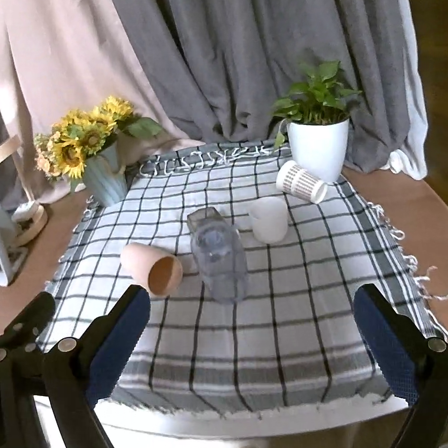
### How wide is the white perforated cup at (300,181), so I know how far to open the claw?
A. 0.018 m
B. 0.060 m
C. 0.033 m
B

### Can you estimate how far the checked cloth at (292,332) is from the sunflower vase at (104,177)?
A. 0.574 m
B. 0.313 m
A

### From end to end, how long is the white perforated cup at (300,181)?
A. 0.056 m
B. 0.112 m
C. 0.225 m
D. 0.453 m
B

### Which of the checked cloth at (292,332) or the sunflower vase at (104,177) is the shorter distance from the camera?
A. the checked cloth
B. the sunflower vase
A

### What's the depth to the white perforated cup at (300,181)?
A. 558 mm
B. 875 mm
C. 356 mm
A

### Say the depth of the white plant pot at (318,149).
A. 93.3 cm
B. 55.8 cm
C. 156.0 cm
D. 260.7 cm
B

